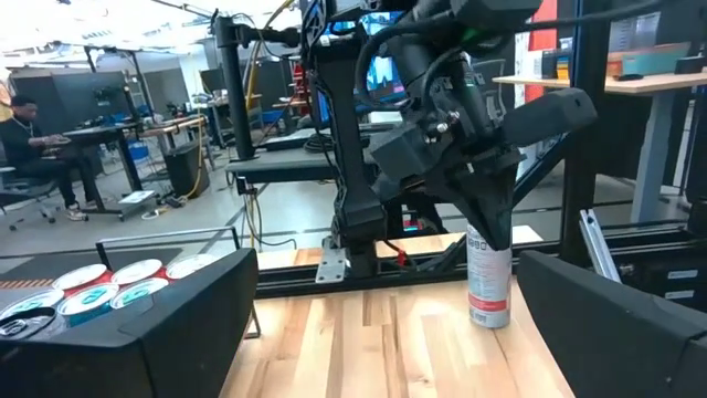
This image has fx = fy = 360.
Relative to the hand, does the tall white can fall on the left or right?

Right.

From the tips of the fingers, how far forward along the approach axis is the tall white can?

313 mm.

